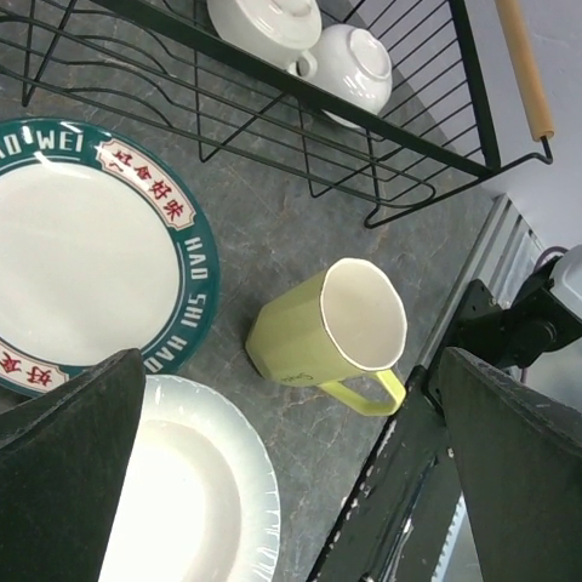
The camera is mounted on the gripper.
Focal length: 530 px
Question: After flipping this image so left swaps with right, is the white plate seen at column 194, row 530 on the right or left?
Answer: Right.

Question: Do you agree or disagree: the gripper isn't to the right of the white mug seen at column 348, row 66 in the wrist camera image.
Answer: Agree.

